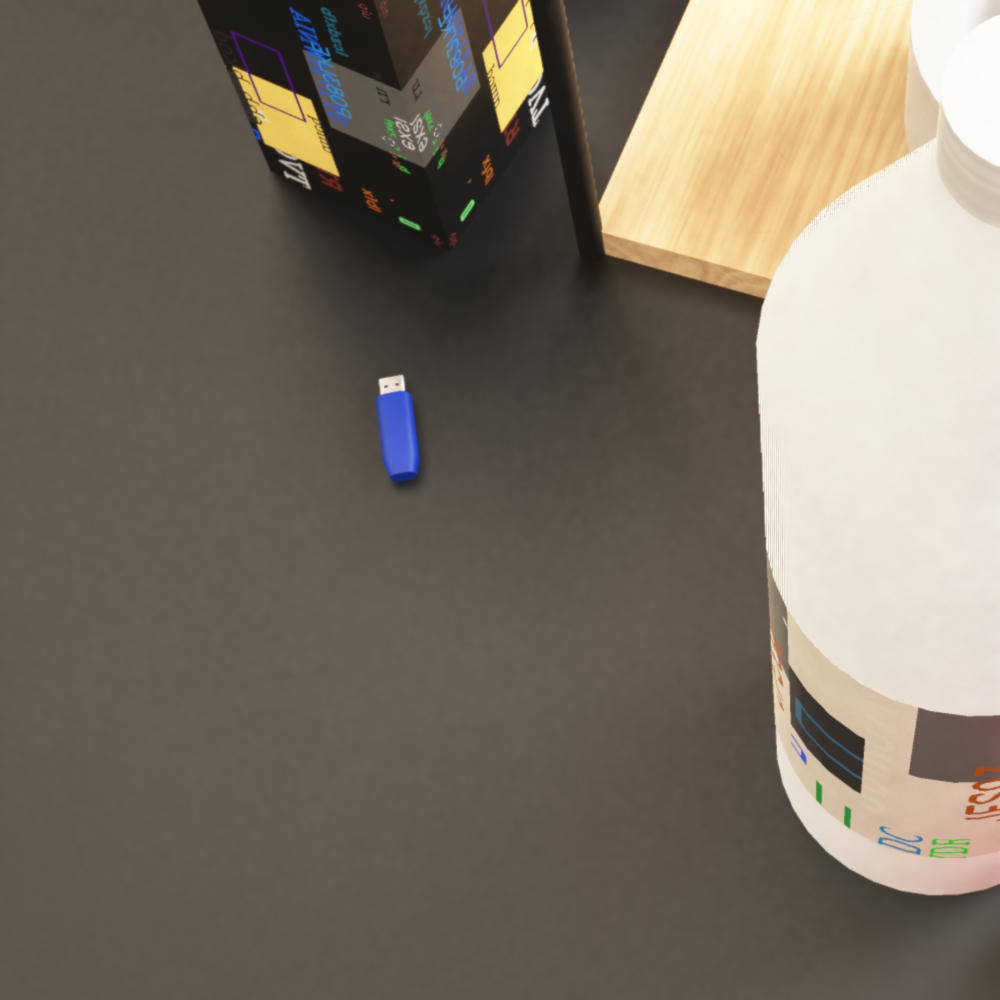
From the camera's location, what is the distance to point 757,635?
1.951 ft

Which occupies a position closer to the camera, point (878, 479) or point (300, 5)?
point (878, 479)

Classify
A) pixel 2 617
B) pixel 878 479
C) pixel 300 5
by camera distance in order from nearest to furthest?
pixel 878 479 < pixel 300 5 < pixel 2 617

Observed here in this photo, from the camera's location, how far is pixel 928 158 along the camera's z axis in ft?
1.063

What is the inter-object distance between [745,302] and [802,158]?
50 mm

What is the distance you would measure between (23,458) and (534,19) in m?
0.229

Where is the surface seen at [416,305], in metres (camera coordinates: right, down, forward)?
(-0.027, -0.064, 0.659)

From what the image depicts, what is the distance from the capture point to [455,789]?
588 millimetres

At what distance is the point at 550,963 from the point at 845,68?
304 mm

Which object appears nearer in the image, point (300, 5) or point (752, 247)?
point (300, 5)

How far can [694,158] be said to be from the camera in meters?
0.651

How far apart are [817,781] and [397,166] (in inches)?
9.43

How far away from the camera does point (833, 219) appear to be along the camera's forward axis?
361 millimetres

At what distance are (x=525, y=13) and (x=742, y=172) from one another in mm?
86

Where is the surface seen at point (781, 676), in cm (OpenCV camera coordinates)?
(6.8, 4.3, 48.6)

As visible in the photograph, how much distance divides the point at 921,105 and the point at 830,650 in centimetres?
24.7

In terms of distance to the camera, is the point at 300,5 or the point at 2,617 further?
the point at 2,617

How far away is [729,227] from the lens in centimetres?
63.9

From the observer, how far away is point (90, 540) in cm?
63.9

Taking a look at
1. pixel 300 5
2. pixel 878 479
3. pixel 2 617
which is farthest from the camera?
pixel 2 617

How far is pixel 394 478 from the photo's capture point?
2.064 feet

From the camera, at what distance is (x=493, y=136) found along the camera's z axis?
65.5 centimetres

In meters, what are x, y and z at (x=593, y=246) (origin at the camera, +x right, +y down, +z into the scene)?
(0.030, -0.082, 0.648)
